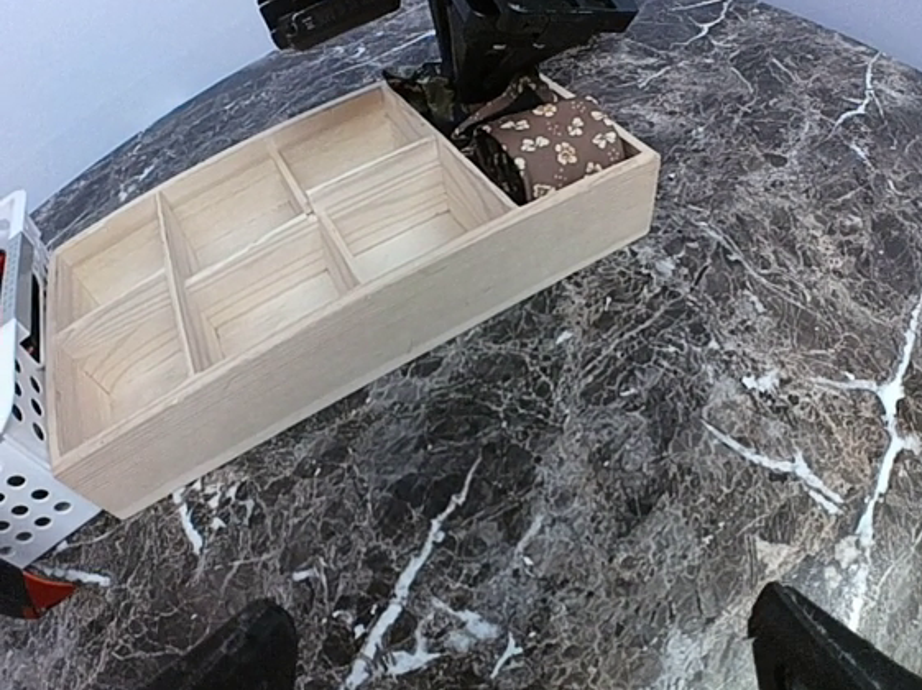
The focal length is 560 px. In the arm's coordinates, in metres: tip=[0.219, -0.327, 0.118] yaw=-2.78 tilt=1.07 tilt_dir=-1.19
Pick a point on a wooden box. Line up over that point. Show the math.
Wooden box: at (341, 242)
Spot straight below the gripper: (533, 666)
Offset right in the picture ≈ -0.083 m
Offset up in the picture ≈ 0.173 m
Picture right, in the arm's axes = (cos(yaw), sin(yaw)) = (cos(-2.78), sin(-2.78)) = (-0.935, -0.354)
Picture up, in the arm's axes = (-sin(yaw), cos(yaw)) = (0.354, -0.935)
Move = offset right × picture right + offset up × picture up = -0.083 × (-0.935, -0.354) + 0.173 × (0.354, -0.935) = (0.139, -0.132) m
Goal = tip + move = (0.219, -0.327) + (0.139, -0.132) = (0.358, -0.459) m
Length of the move = √(0.139² + (-0.132)²) = 0.192 m
Already lined up (within 0.02 m)? 0.192 ≥ 0.02, so no
